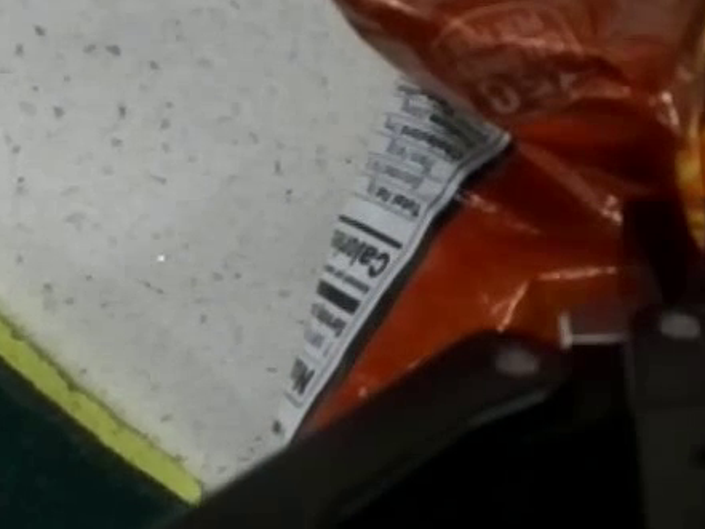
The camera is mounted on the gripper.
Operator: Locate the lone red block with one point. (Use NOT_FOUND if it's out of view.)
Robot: NOT_FOUND
Operator: Find a red chip bag and give the pixel. (Use NOT_FOUND if it's out of view.)
Robot: 577,131
